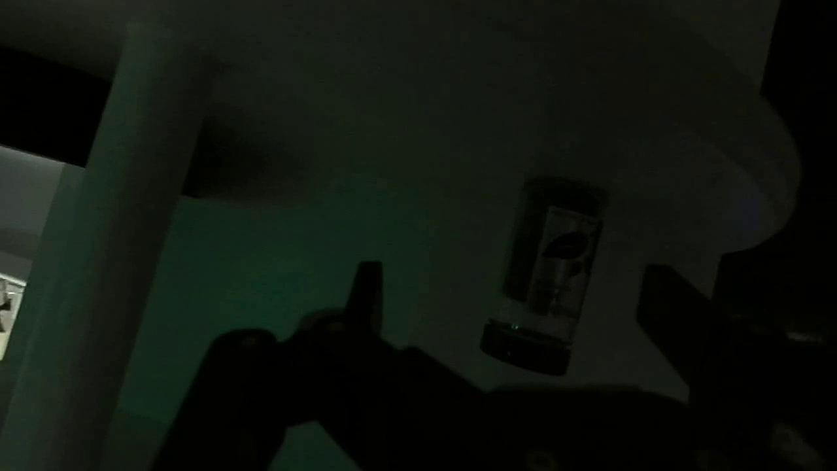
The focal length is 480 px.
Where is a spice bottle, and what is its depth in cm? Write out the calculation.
Pixel: (556, 275)
Edge pixels: (507, 264), (587, 284)
Span in the image = √((587 − 507)² + (284 − 264)²) = 82 px
Real span ≈ 3.8 cm
Distance = focal length × real span ÷ span in the image = 480 × 3.8 ÷ 82 = 22.2 cm
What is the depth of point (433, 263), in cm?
36.4
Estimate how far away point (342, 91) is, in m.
0.18
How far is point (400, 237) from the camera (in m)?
0.37
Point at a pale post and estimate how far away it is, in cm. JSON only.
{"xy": [131, 197], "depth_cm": 16.8}
